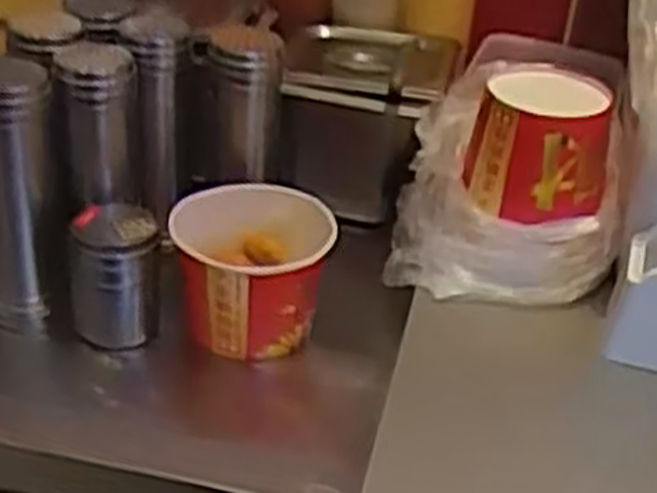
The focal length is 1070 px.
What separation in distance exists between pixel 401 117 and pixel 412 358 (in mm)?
219

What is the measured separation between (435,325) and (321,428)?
0.436ft

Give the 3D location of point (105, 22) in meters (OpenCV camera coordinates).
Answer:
(-0.185, -0.186, 0.911)

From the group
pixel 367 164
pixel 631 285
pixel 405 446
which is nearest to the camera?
pixel 631 285

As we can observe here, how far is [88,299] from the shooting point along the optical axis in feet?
2.738

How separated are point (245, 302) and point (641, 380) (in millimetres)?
310

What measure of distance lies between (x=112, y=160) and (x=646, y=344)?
1.478ft

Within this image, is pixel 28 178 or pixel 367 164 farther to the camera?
pixel 367 164

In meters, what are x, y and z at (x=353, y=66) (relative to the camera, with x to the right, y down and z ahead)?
(0.024, -0.170, 1.018)

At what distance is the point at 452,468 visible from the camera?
0.840m

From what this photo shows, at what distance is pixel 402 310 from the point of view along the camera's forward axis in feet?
2.985

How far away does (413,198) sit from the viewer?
2.983 ft

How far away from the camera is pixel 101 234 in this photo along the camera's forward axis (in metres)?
0.833

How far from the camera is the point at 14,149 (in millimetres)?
811

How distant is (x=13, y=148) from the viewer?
2.660ft

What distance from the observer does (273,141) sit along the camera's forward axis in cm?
99.3

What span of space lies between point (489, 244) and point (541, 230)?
4.4cm

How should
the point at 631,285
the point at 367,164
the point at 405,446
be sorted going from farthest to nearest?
the point at 367,164
the point at 405,446
the point at 631,285

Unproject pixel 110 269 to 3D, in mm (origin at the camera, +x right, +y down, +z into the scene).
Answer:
(-163, 17, 817)

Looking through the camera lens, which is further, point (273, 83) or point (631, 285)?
point (273, 83)

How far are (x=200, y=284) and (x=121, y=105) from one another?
15.8 centimetres

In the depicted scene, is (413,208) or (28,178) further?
(413,208)

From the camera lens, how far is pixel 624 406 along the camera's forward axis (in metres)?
0.808
